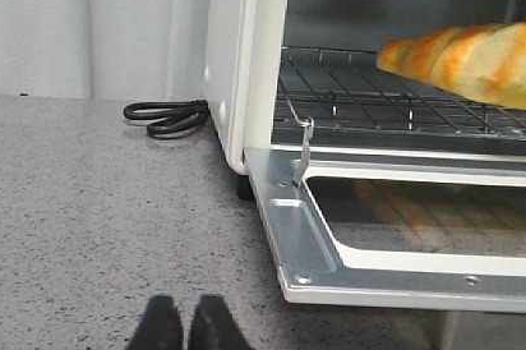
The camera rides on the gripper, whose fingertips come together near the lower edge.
Query: how far ahead of the gripper tips is the bread at (512, 65) along its axis
(Unit: inches) Tell me briefly.
Result: About 11.4 inches along the axis.
Query: What lateral offset do the fingertips have to make up to be aligned with the bread at (512, 65) in inches? Tell me briefly.
Result: Probably 8.1 inches right.
